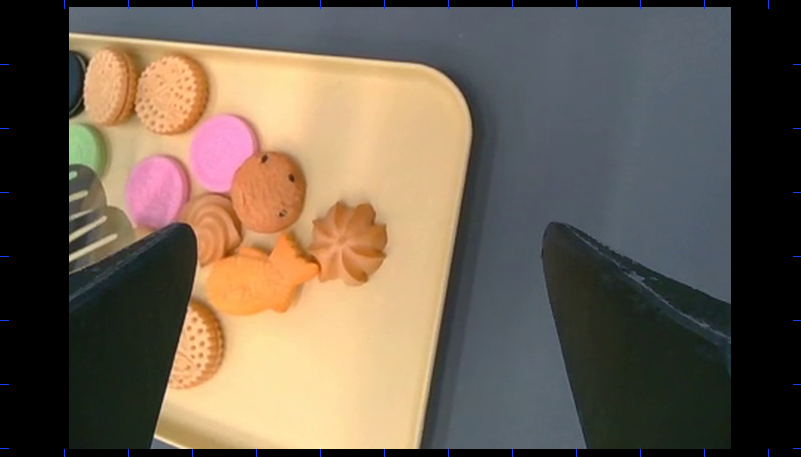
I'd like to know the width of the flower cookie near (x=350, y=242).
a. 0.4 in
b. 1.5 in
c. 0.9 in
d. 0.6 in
b
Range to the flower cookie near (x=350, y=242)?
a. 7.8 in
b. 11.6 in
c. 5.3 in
b
